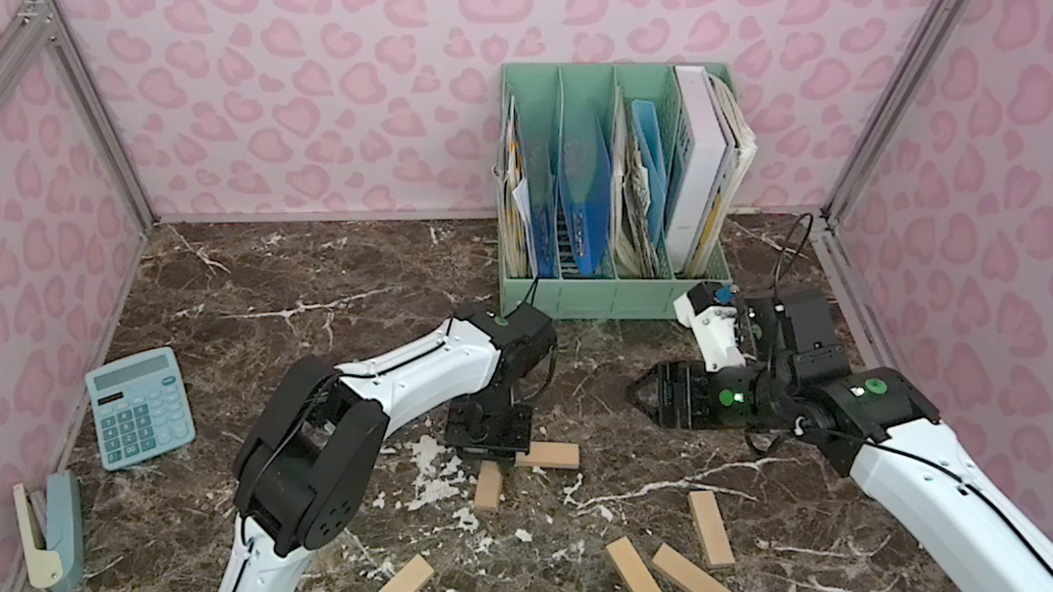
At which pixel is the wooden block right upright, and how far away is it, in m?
(712, 528), 0.884 m
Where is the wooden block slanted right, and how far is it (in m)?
(675, 565), 0.852 m
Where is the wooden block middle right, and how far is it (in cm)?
(632, 565), 85.3 cm
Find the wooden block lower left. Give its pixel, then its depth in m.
(412, 575), 0.851 m
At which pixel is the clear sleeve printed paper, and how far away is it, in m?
(521, 89), 1.066 m
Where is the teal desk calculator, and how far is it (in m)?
(140, 409), 0.982 m
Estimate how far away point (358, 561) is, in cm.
87.0
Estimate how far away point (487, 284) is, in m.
1.147
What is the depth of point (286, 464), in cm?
56.4
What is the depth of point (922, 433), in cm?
52.5
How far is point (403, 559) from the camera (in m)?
0.869
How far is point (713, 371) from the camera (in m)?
0.714
